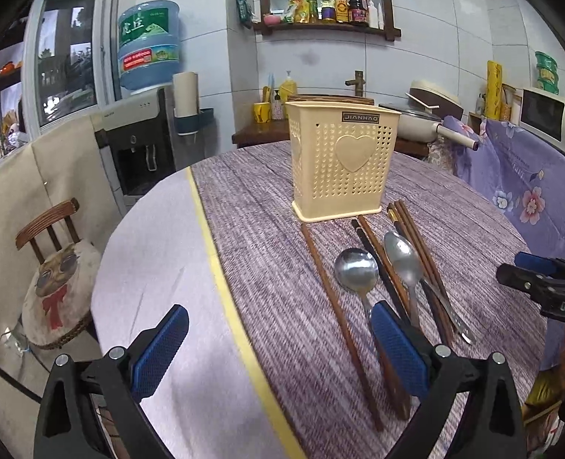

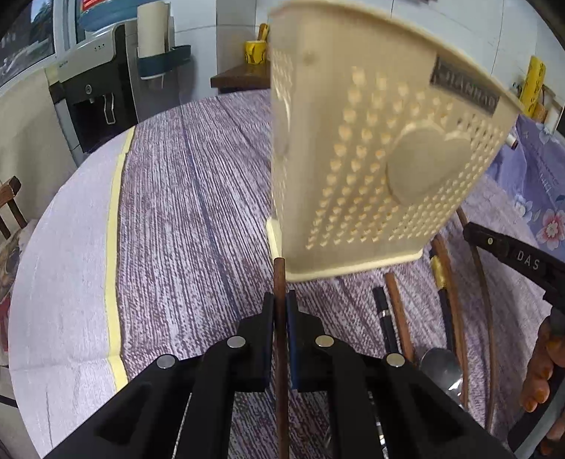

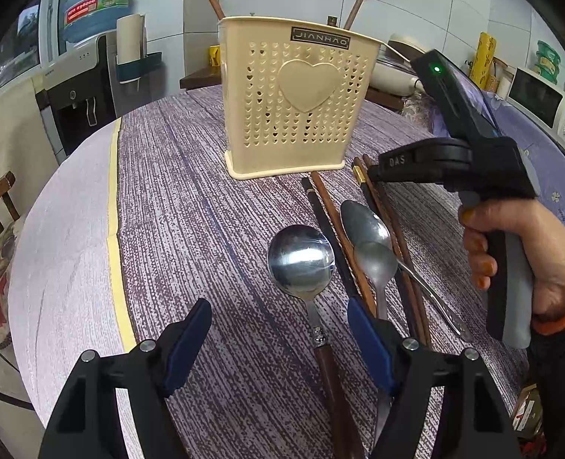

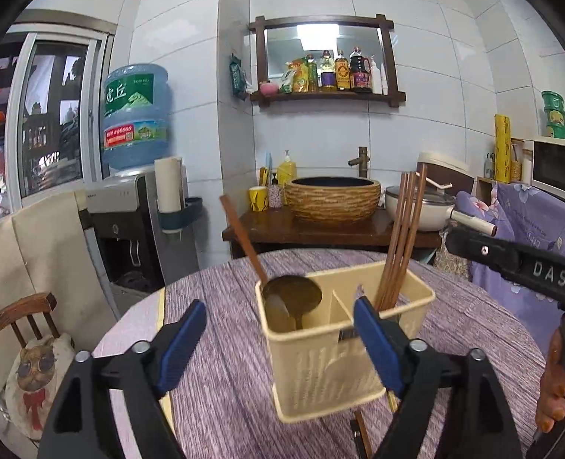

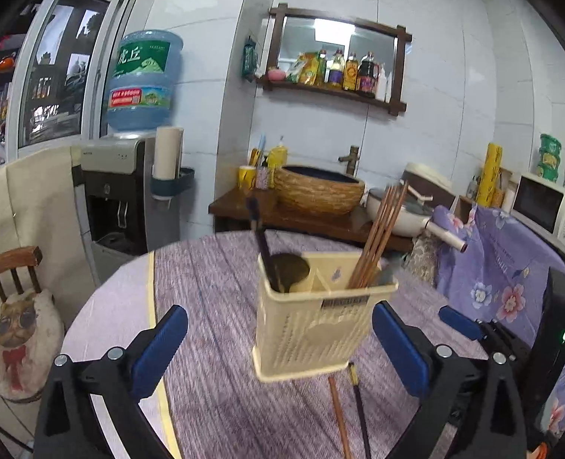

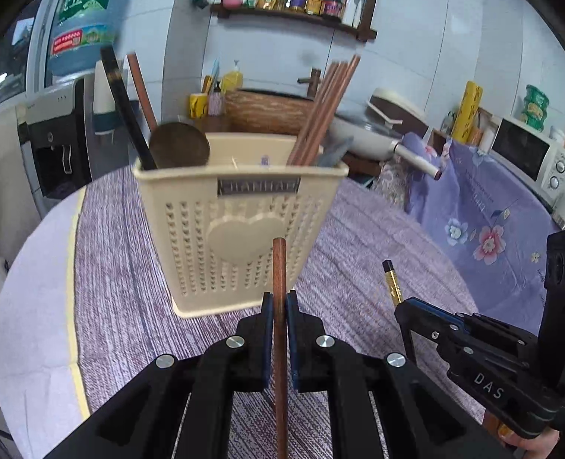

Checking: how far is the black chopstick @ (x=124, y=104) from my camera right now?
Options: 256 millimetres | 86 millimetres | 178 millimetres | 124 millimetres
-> 86 millimetres
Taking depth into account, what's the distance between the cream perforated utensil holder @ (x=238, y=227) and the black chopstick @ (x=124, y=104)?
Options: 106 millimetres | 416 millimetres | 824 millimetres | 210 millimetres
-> 106 millimetres
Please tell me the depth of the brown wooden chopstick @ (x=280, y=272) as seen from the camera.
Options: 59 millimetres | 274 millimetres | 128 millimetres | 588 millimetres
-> 128 millimetres
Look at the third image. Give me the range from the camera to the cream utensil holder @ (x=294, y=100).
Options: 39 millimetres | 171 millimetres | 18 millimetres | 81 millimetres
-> 171 millimetres
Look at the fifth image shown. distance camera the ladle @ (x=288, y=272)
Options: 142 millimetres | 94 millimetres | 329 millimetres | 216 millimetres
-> 216 millimetres
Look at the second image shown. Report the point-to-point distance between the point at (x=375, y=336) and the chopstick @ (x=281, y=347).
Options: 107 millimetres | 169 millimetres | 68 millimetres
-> 68 millimetres
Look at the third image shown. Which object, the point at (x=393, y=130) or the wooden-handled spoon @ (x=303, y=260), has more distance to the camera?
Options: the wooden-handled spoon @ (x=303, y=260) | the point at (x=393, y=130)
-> the point at (x=393, y=130)
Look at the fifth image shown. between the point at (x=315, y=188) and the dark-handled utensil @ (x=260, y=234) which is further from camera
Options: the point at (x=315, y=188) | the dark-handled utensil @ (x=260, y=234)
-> the point at (x=315, y=188)
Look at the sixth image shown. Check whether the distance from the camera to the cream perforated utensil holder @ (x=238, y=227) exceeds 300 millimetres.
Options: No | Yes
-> No
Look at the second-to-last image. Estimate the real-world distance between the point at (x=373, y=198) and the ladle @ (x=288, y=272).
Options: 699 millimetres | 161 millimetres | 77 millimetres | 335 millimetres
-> 699 millimetres
